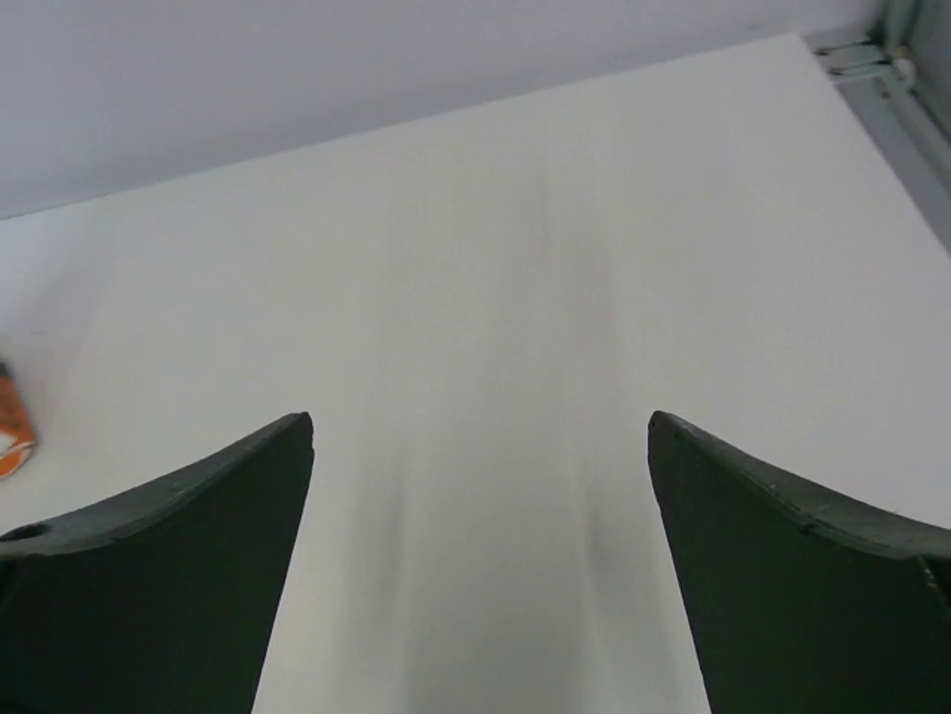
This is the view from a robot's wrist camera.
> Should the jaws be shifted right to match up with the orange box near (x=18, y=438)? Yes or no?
no
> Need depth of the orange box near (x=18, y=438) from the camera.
392mm
